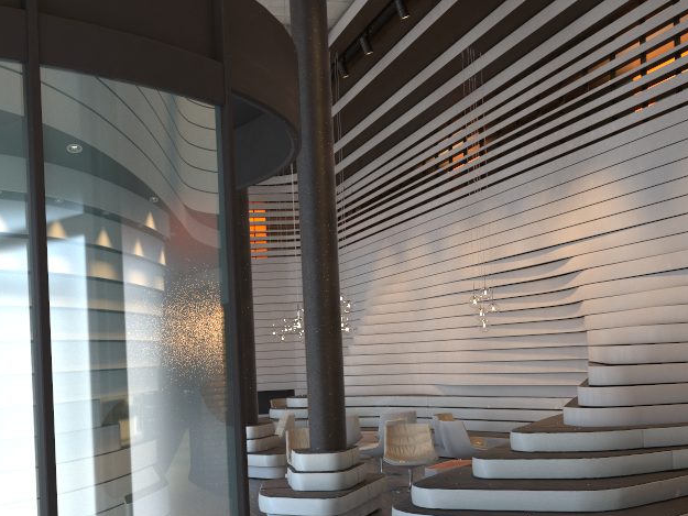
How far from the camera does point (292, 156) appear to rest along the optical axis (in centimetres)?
387

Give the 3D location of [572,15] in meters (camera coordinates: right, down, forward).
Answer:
(2.63, -2.77, 11.31)

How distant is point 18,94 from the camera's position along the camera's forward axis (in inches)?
92.3

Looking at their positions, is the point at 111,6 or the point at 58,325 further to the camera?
the point at 111,6

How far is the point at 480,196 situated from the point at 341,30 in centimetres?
306

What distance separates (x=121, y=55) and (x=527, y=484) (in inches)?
233

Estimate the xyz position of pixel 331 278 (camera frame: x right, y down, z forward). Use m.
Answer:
(-0.12, 0.21, 9.61)

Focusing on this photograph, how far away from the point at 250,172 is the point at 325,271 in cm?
518

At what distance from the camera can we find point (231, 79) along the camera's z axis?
9.56ft

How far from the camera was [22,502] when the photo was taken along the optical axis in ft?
7.34

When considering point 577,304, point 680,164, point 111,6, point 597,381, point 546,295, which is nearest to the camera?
point 111,6

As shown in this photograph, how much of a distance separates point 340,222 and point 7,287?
19009 millimetres

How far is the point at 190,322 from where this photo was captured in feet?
8.63

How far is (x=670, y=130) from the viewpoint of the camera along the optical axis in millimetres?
9740

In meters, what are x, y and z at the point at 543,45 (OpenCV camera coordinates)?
(2.48, -2.62, 12.21)

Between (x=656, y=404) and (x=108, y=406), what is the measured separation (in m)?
7.19

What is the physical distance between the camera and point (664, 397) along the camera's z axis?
8.48 metres

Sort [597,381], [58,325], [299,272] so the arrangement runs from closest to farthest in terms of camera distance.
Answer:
[58,325], [597,381], [299,272]

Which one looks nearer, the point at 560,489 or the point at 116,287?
the point at 116,287

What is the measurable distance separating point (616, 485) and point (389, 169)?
11580mm

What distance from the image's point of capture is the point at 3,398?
88.2 inches

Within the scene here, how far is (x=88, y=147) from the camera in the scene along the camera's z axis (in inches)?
96.3

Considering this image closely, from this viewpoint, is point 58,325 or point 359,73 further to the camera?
point 359,73
